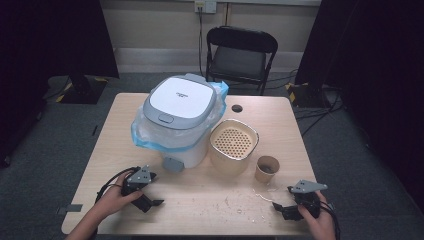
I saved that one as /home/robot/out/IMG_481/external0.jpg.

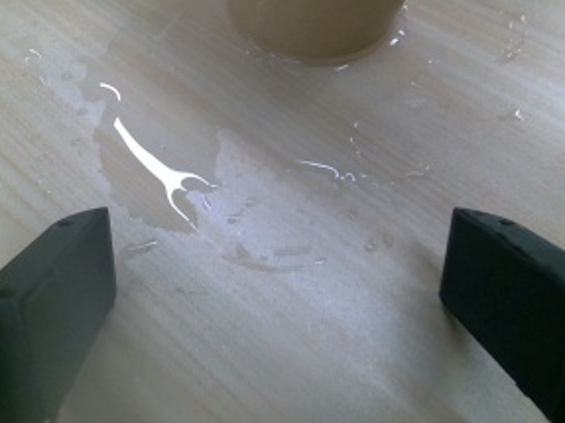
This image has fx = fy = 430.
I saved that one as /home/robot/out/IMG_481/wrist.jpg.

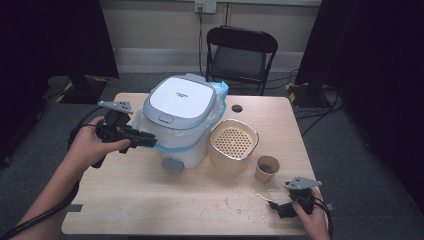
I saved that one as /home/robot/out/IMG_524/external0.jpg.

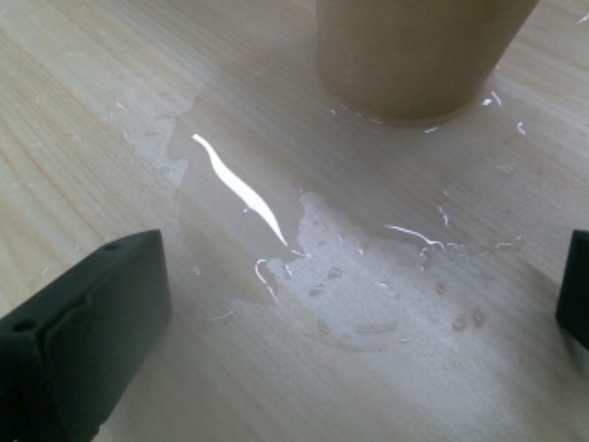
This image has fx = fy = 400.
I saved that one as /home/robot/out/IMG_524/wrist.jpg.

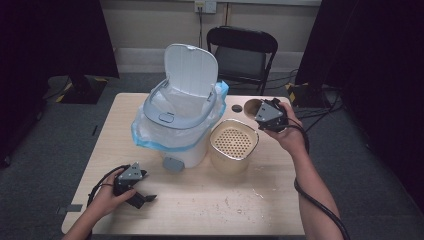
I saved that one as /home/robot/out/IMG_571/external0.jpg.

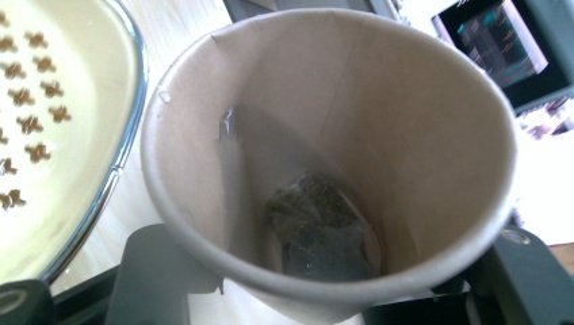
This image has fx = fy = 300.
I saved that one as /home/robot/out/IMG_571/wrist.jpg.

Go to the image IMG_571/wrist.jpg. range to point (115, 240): 21 cm.
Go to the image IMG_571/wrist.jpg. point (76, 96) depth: 12 cm.
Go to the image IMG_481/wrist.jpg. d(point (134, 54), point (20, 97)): 4 cm.
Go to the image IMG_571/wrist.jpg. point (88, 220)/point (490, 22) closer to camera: Point (88, 220).
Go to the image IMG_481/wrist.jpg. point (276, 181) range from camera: 12 cm.
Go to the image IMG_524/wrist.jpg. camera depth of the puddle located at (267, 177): 12 cm.
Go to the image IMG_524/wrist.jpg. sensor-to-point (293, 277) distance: 10 cm.
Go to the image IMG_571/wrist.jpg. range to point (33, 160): 11 cm.
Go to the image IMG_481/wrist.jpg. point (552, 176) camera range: 12 cm.
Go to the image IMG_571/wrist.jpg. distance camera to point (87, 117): 12 cm.
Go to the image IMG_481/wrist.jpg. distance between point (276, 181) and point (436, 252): 4 cm.
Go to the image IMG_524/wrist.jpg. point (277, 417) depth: 9 cm.
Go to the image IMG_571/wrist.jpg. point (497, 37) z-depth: 131 cm.
